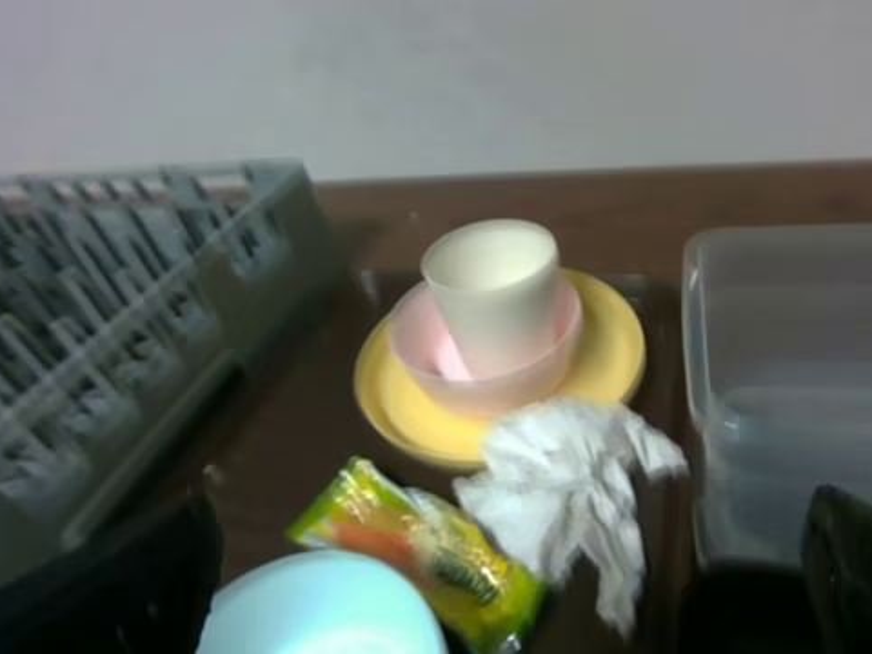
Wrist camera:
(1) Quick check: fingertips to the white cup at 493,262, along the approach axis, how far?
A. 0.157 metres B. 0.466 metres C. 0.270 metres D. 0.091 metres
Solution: C. 0.270 metres
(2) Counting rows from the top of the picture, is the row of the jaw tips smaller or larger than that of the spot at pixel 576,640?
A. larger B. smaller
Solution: B. smaller
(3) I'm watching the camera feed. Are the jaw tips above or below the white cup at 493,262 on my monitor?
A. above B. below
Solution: B. below
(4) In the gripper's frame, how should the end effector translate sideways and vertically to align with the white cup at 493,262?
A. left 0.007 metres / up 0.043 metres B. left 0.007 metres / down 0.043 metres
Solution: B. left 0.007 metres / down 0.043 metres
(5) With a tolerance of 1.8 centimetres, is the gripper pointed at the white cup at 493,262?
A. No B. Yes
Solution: A. No
